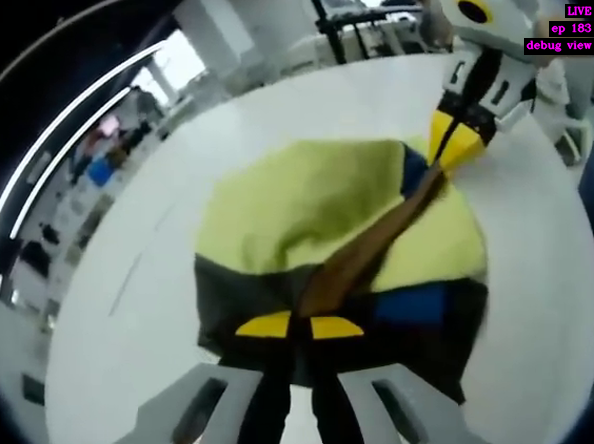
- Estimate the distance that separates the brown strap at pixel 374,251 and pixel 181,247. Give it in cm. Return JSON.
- {"result_cm": 24.0}
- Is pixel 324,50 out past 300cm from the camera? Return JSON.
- {"result": false}
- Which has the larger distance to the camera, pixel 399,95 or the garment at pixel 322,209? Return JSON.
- {"result": "pixel 399,95"}
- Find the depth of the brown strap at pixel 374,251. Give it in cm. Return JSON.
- {"result_cm": 12.7}
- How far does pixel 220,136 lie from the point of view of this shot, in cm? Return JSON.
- {"result_cm": 47.3}
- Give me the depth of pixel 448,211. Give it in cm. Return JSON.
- {"result_cm": 12.3}
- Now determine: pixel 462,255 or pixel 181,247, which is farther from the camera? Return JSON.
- {"result": "pixel 181,247"}
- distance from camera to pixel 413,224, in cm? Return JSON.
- {"result_cm": 12.9}
